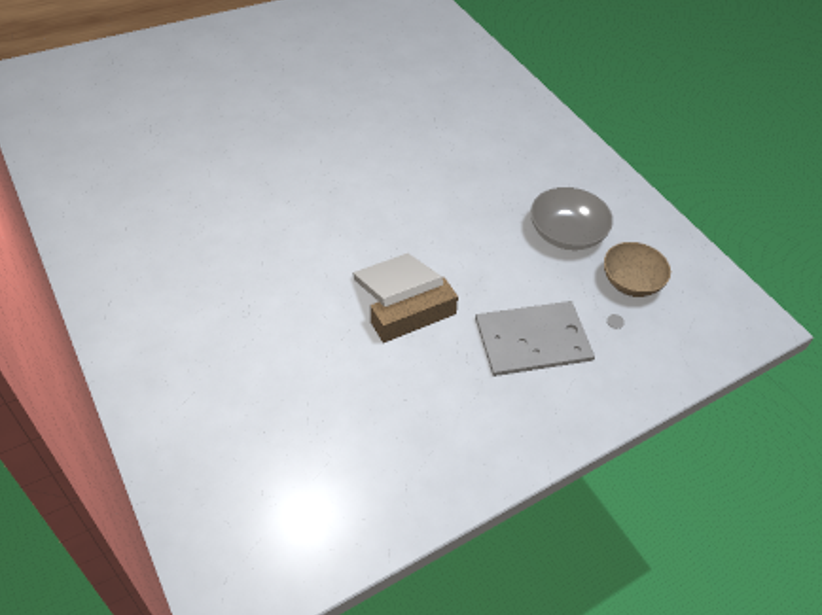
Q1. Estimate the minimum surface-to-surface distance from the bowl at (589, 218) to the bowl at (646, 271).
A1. around 19 millimeters

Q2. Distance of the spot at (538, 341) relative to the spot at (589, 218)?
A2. around 250 millimeters

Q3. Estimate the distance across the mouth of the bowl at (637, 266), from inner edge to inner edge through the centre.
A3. around 88 millimeters

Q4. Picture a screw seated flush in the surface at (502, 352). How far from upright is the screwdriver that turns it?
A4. around 0 deg

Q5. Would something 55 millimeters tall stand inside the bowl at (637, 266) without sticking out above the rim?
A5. no

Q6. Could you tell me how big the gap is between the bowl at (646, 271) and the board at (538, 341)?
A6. around 59 millimeters

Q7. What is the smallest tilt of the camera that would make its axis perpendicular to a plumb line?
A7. around 51 deg

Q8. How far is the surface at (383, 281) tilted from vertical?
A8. around 64 deg

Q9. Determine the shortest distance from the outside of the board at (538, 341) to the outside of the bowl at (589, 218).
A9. around 83 millimeters

